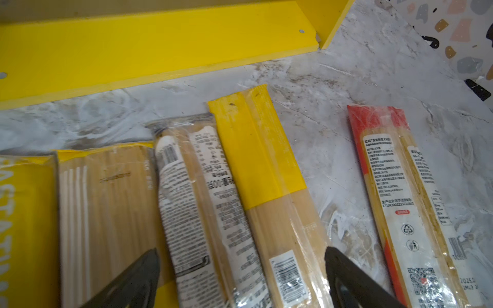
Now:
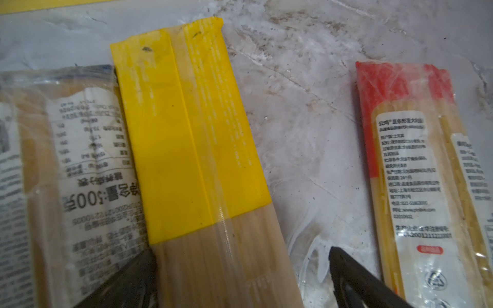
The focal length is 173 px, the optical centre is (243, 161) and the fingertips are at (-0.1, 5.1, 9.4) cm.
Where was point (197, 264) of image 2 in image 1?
[275, 217]
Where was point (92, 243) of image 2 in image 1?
[223, 205]
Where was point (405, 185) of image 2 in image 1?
[384, 176]
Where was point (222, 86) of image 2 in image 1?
[274, 123]
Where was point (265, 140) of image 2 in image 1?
[297, 153]
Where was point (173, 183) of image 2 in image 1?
[256, 175]
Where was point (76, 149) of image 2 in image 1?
[207, 158]
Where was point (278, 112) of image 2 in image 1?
[302, 136]
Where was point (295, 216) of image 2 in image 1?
[320, 199]
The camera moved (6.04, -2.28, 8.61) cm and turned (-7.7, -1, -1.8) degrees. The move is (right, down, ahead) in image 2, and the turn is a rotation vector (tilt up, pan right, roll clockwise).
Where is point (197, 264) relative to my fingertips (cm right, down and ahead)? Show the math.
Same point in image 1: (275, 217)
Lens distortion: small
With the camera's turn undone = (275, 217) rotated by (7.7, 1, 1.8) degrees = (276, 193)
Disparity in x = 276 - 197 = 79 px
Pixels from centre = 276 - 243 = 33 px
Depth = (focal length * move right - pixels from centre * move ahead) / disparity = (173 * 6.04 - 33 * 8.61) / 79 = (1044.92 - 284.13) / 79 = 760.79 / 79 = 9.6 cm
Right of the camera: about -2.6 cm
Down from the camera: about 5.3 cm
Offset = (right, down, depth) - fingertips = (-2.6, 5.3, 9.6) - (-0.1, 5.1, 9.4) = (-2.5, 0.2, 0.2) cm
Between the fingers? maybe
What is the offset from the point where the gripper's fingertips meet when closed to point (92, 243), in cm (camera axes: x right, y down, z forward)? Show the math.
Same point in image 1: (223, 205)
Lens distortion: small
With the camera's turn undone = (223, 205) rotated by (7.7, 1, 1.8) degrees = (226, 180)
Disparity in x = 226 - 92 = 134 px
Pixels from centre = 226 - 243 = -17 px
Depth = (focal length * move right - pixels from centre * move ahead) / disparity = (173 * 6.04 - (-17) * 8.61) / 134 = (1044.92 - (-146.37)) / 134 = 1191.29 / 134 = 8.9 cm
Right of the camera: about -7.8 cm
Down from the camera: about 3.9 cm
Offset = (right, down, depth) - fingertips = (-7.8, 3.9, 8.9) - (-0.1, 5.1, 9.4) = (-7.7, -1.2, -0.5) cm
Between the fingers? no
